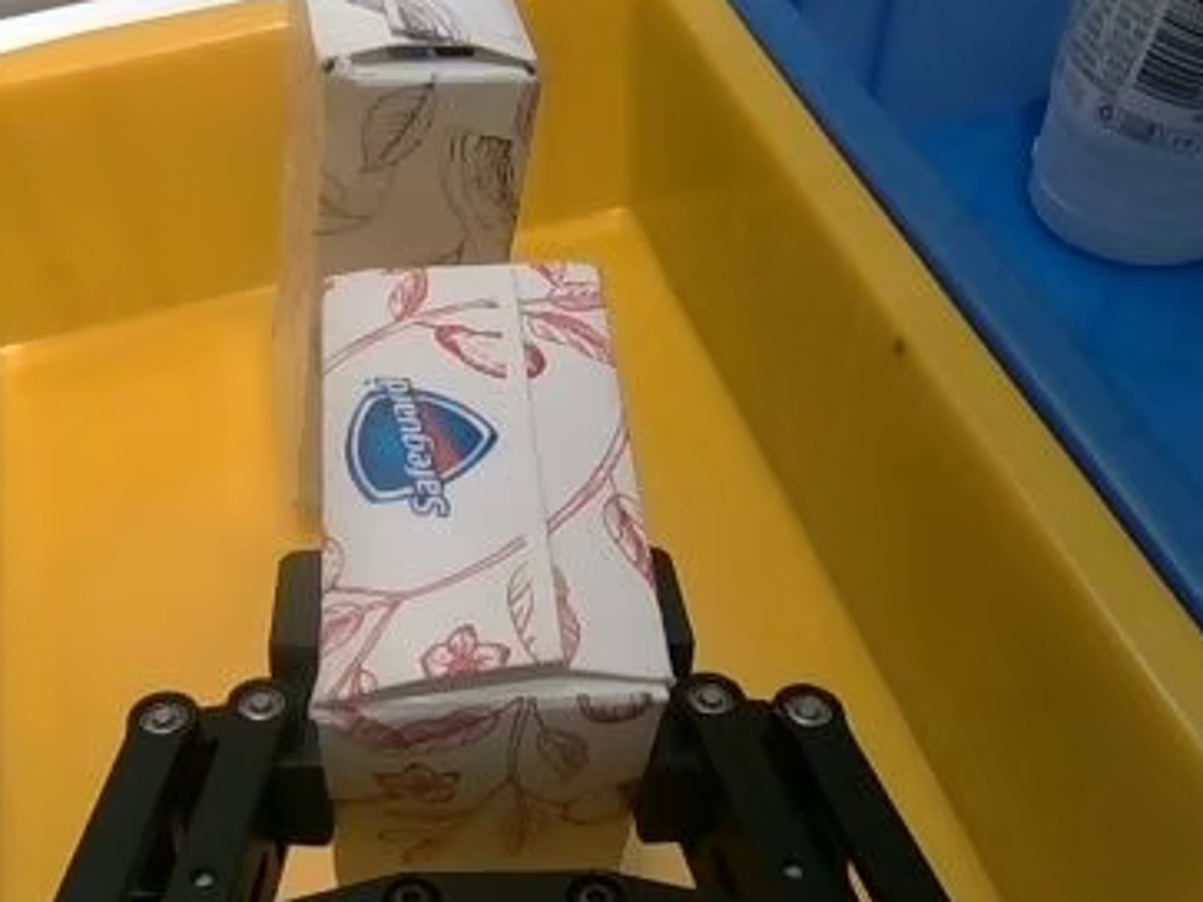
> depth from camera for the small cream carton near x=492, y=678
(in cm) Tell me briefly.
14.2 cm or so.
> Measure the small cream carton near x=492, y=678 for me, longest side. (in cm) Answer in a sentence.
That's around 7.2 cm.
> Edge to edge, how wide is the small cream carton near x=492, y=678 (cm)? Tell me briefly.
3.7 cm wide.
